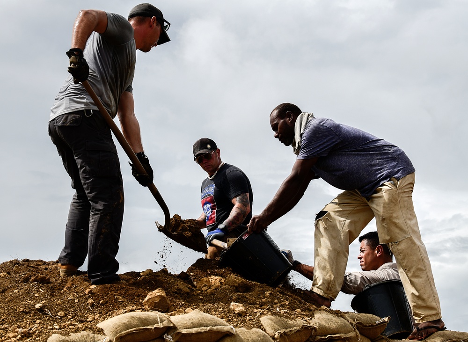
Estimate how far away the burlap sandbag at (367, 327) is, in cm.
323.8
